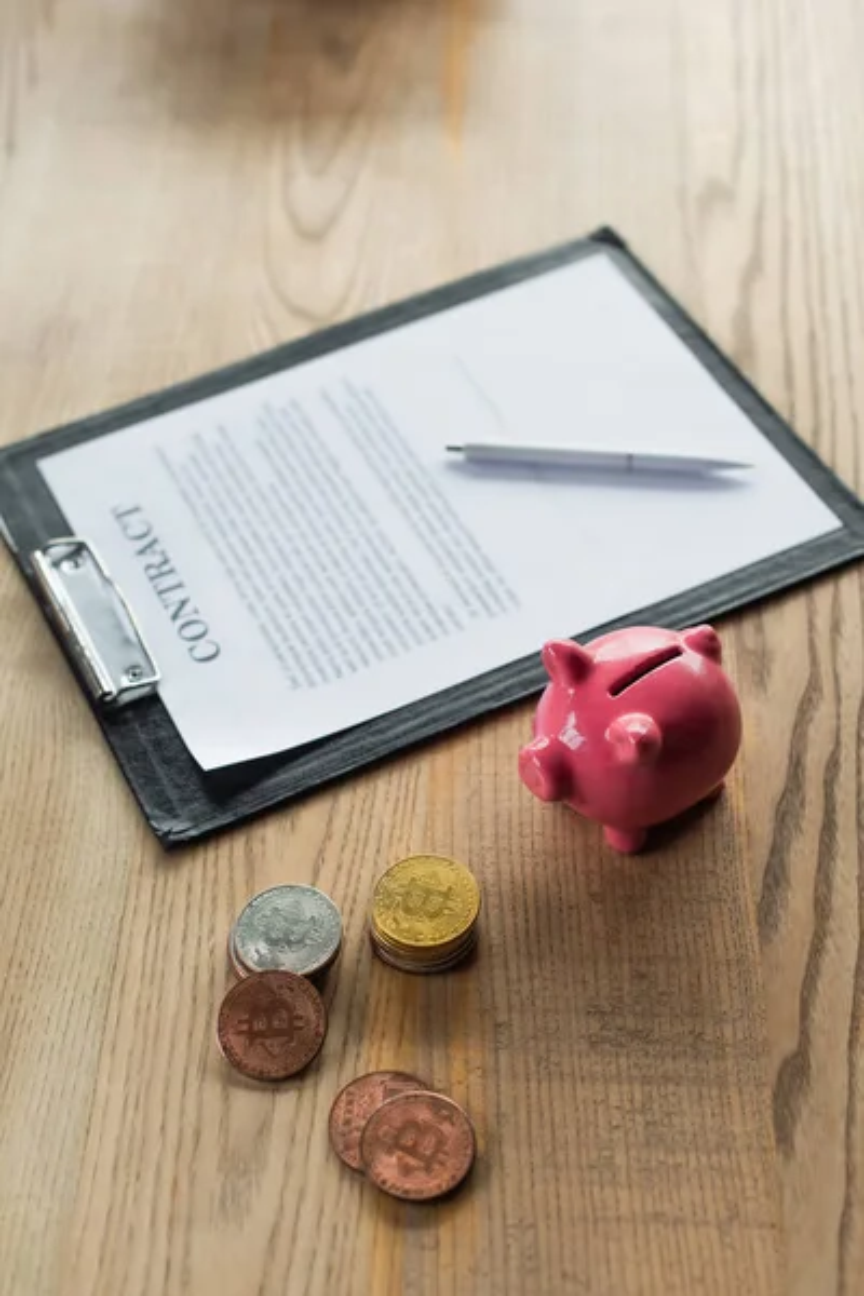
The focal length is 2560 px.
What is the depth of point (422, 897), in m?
0.971
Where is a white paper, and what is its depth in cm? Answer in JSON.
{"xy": [402, 534], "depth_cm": 110.5}
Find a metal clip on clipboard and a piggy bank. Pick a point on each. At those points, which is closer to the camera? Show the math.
Metal clip on clipboard: at (96, 623), depth ≈ 106.9 cm
Piggy bank: at (633, 729), depth ≈ 93.8 cm
Compare the depths: 93.8 < 106.9
Closer to the camera: piggy bank
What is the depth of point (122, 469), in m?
1.136
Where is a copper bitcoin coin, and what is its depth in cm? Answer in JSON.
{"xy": [417, 1145], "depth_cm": 91.2}
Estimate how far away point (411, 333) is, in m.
1.190
